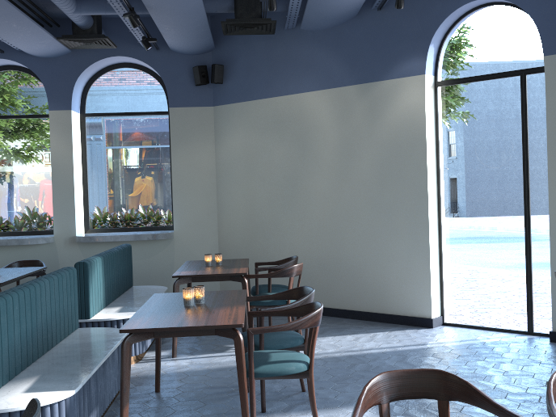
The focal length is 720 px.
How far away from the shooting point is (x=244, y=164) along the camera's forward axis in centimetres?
938

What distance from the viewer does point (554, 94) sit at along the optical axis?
6.54 metres

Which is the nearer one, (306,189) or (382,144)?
(382,144)

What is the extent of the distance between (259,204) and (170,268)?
1.58 meters

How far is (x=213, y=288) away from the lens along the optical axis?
9.80 m

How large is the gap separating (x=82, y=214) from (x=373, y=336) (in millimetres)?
4857

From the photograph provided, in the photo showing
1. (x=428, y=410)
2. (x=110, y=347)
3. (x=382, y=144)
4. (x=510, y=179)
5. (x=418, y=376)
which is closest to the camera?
(x=418, y=376)

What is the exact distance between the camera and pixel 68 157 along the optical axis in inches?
382

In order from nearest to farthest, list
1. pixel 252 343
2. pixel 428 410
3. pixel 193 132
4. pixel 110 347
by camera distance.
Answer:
pixel 252 343 → pixel 428 410 → pixel 110 347 → pixel 193 132

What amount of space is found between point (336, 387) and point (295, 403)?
489mm

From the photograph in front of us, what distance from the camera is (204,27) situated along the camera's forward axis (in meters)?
8.35

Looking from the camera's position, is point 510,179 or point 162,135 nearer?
point 510,179

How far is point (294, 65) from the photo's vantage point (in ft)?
28.6

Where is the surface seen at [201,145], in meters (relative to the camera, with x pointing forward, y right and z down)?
(9.75, -1.03, -0.85)

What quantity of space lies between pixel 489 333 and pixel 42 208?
6348 millimetres

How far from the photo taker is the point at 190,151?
975cm

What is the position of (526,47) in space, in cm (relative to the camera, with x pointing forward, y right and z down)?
(692, 244, -158)

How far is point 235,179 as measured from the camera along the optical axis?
9507 millimetres

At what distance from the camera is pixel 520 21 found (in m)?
6.96

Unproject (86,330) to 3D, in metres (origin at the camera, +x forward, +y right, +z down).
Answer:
(5.76, -1.52, 0.97)

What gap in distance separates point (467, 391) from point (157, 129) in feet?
26.7

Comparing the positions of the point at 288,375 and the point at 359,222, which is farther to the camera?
the point at 359,222

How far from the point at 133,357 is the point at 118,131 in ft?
14.9
